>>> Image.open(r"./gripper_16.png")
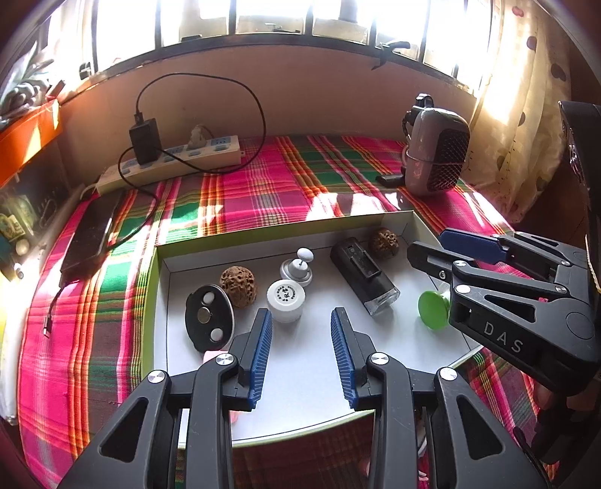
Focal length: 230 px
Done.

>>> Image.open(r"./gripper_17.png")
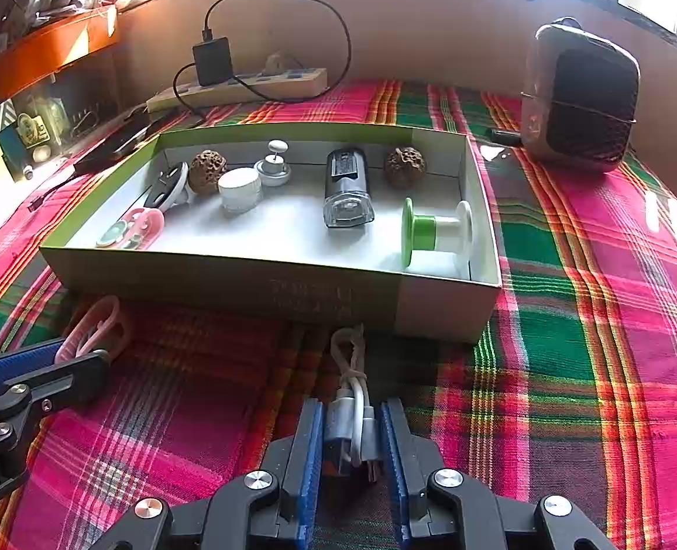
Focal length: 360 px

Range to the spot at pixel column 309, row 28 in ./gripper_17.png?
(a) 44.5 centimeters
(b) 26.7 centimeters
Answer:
a
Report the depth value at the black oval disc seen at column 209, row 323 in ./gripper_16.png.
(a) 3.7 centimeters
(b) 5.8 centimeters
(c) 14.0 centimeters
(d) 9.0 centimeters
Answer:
c
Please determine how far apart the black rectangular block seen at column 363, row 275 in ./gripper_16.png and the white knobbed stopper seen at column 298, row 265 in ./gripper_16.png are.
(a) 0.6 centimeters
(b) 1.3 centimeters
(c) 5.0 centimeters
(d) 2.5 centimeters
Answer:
c
